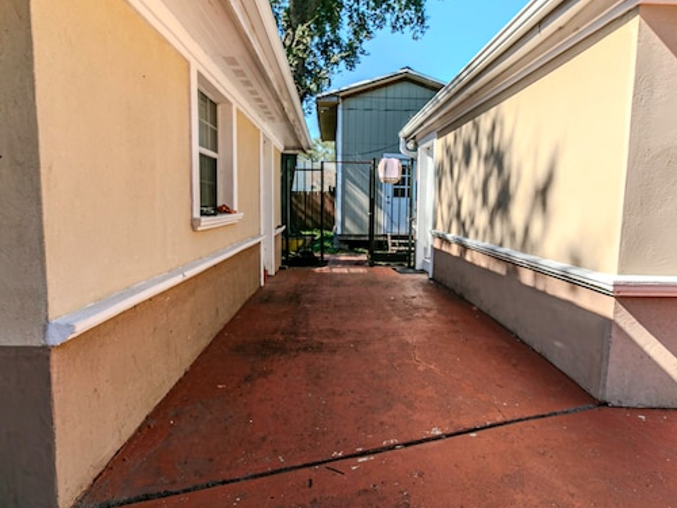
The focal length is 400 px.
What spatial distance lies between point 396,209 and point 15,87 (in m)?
10.8

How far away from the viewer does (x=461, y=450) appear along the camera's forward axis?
7.38ft

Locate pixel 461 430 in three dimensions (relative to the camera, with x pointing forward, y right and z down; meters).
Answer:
(2.46, 0.77, 1.10)

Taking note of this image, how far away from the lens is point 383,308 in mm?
5368

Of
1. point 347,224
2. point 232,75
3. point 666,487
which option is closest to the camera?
point 666,487

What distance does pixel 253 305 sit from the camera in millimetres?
5534

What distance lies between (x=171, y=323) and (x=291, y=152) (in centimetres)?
742

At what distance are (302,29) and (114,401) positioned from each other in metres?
11.5

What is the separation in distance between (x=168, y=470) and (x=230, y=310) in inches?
109

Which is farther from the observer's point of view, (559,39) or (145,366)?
(559,39)

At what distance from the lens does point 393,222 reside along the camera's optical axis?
12137mm

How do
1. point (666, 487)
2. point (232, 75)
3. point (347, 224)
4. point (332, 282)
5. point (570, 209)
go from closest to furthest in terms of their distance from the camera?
point (666, 487) < point (570, 209) < point (232, 75) < point (332, 282) < point (347, 224)

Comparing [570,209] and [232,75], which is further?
[232,75]

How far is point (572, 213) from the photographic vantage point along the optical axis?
310cm

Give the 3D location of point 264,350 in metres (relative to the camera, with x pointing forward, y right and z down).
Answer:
(3.82, -0.70, 0.92)

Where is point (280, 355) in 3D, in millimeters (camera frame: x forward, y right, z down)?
(3676, -524, 934)

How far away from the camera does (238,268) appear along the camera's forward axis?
5259 millimetres

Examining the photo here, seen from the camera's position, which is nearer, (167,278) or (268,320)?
(167,278)

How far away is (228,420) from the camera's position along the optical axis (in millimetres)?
2572

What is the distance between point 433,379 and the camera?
315 centimetres

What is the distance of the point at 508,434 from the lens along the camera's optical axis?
7.91ft

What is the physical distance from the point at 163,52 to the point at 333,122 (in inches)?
465

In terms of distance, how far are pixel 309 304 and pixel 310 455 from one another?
136 inches
